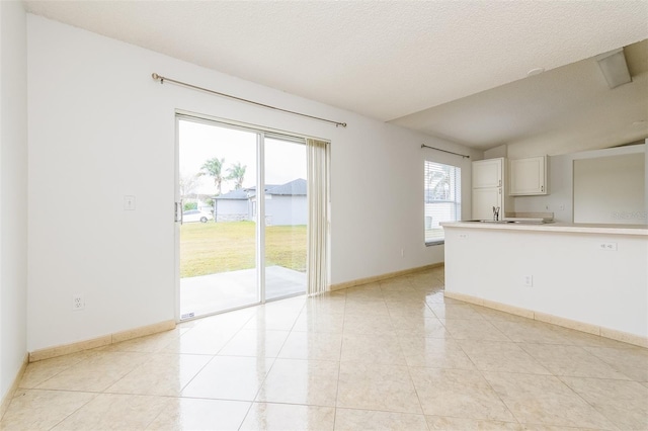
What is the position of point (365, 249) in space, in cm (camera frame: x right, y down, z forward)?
(65, 53, 435)

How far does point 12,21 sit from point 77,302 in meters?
1.97

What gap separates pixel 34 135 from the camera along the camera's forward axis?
2051 mm

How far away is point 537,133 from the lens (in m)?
5.64

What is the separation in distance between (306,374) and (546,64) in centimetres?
359

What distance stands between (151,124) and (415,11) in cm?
241

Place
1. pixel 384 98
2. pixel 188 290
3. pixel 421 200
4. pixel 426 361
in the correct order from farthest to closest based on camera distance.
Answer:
pixel 421 200
pixel 384 98
pixel 188 290
pixel 426 361

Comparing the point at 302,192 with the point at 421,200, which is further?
the point at 421,200

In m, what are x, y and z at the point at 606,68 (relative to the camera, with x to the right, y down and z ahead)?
(3.26, -1.70, 3.18)

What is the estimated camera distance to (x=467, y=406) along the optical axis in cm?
156

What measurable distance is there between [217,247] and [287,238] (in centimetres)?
90

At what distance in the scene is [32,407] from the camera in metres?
1.58

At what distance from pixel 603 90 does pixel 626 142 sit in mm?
4309

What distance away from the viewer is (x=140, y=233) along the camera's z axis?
2.49 metres

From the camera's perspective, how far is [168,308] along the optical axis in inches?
104

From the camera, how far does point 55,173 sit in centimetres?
212

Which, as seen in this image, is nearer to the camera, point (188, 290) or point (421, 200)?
point (188, 290)

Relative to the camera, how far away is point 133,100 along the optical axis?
8.02 feet

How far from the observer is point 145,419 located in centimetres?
148

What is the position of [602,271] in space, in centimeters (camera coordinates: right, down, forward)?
(253, 51, 251)

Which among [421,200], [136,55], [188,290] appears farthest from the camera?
[421,200]

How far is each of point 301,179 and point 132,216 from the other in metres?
1.98
